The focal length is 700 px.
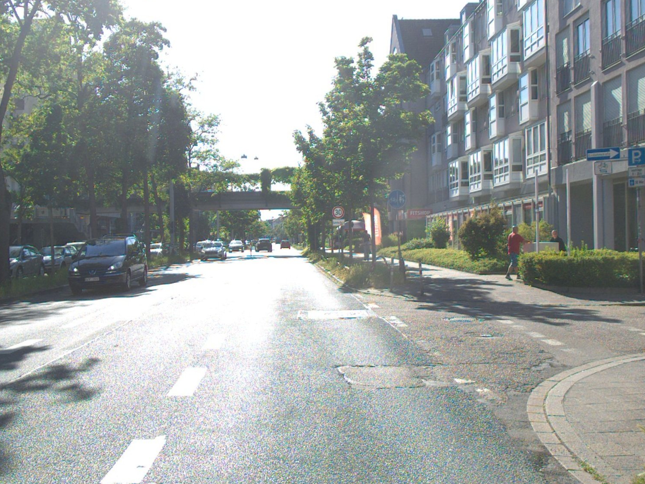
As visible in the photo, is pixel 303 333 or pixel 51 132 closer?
pixel 303 333

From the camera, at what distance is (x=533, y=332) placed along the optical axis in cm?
1075

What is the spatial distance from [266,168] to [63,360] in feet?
208

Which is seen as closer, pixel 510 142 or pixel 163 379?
pixel 163 379

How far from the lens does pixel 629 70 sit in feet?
76.5

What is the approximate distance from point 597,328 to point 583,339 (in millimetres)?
1319

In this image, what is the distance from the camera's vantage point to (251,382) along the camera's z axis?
7187 mm

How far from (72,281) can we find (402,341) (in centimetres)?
1982

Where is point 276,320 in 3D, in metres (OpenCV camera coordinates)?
(-0.83, 1.35, 12.63)

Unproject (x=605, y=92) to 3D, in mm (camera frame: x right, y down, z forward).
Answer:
(10090, -5086, 25125)

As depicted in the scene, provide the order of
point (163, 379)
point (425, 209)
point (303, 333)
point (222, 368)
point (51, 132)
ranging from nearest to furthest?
point (163, 379) < point (222, 368) < point (303, 333) < point (51, 132) < point (425, 209)

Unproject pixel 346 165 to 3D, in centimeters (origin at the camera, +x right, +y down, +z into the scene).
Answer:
(97, -300, 2864)

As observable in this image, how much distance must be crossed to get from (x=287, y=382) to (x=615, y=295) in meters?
12.3

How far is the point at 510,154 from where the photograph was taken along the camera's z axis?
1488 inches

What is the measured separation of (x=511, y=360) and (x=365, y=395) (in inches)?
104

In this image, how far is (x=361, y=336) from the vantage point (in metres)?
10.4

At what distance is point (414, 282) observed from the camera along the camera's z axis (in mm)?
22263

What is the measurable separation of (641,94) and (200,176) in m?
46.1

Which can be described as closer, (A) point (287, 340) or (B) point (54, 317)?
(A) point (287, 340)

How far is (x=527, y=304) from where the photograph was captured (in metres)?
15.7

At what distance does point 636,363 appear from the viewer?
27.9 ft

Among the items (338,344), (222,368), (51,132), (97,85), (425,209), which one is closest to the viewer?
(222,368)

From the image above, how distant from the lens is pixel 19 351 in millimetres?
9570
